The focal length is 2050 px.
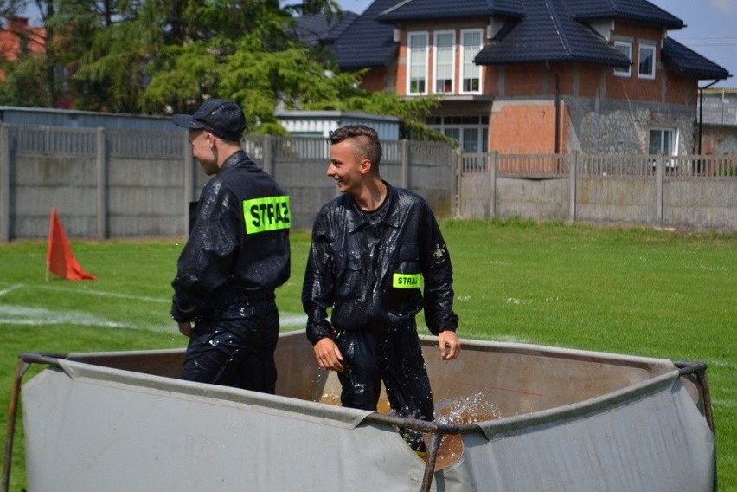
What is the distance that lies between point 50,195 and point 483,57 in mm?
37616

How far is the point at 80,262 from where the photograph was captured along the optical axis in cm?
3459

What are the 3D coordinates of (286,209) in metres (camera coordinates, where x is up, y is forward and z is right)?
(0.19, 10.32, -0.41)

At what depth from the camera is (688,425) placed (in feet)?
31.5

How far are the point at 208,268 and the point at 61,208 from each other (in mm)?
32238

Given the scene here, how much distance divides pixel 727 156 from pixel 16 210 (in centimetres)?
1817

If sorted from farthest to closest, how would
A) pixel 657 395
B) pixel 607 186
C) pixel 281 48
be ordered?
pixel 281 48 > pixel 607 186 > pixel 657 395

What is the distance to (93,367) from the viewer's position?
29.5 feet

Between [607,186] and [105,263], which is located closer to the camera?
[105,263]

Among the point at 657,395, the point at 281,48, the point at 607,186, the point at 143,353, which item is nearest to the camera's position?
the point at 657,395

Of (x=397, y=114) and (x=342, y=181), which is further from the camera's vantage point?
(x=397, y=114)

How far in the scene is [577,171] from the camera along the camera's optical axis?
52868mm

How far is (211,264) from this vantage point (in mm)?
9639

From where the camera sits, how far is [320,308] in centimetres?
1023

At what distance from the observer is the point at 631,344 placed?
1992cm

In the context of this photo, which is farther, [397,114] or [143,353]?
[397,114]

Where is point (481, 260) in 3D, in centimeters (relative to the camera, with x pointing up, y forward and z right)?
(-26, 3697, 204)

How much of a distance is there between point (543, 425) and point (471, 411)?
4.66 m

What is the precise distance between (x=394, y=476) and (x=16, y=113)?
42455 mm

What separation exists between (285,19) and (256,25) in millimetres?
1060

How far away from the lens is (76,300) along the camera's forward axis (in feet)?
83.0

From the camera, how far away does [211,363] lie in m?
9.86

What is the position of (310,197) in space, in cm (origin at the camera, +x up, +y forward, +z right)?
(116, 4852, -136)
